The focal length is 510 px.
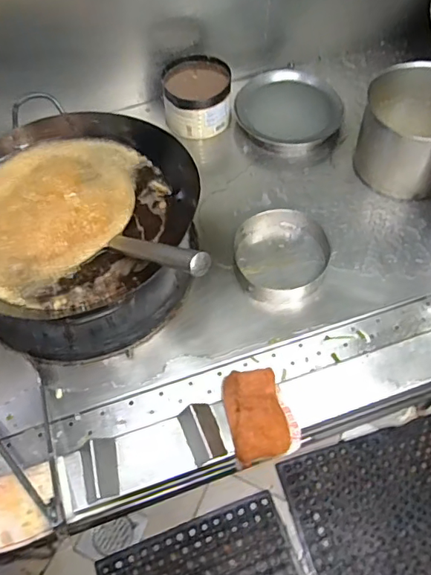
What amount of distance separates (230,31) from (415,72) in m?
0.45

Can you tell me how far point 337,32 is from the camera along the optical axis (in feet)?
4.31

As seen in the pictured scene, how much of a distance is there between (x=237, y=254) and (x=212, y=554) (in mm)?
880

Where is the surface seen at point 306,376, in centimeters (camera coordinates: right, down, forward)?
(15.5, 15.1, 87.8)

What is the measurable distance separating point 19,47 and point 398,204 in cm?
92.5

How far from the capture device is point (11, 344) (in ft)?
2.92

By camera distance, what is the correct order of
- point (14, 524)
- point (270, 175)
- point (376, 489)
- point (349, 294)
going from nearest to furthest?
point (14, 524) < point (349, 294) < point (270, 175) < point (376, 489)

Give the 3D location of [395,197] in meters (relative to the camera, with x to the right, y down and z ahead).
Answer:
(0.376, -0.189, 1.060)

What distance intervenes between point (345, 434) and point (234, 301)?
31.06 inches

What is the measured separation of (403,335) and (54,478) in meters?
0.62

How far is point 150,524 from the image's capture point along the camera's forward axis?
4.729 feet

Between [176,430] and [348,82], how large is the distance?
934mm

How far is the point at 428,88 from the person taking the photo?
104.1 cm

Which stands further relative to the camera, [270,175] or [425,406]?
[425,406]

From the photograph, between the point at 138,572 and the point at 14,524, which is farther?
the point at 138,572

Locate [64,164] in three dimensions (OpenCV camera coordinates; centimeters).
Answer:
(-28.7, -23.6, 95.8)

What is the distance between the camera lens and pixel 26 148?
965mm

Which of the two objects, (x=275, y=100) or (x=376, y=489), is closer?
(x=275, y=100)

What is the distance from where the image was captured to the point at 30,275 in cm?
83.1

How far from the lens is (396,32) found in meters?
1.32

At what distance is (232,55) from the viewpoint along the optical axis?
4.091 ft

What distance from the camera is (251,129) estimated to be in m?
1.16

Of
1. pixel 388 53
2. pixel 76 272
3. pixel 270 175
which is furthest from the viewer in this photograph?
pixel 388 53
